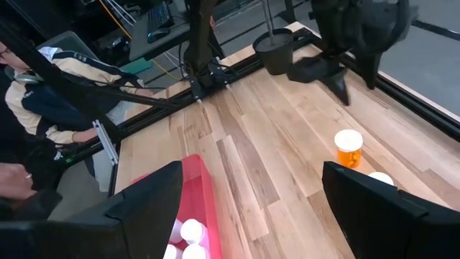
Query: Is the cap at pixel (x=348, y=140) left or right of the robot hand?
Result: Right
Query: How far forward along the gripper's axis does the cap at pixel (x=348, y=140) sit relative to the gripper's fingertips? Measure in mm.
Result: About 276 mm
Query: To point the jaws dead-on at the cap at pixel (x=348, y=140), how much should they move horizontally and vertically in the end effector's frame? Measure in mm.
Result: 189 mm to the right, 104 mm down
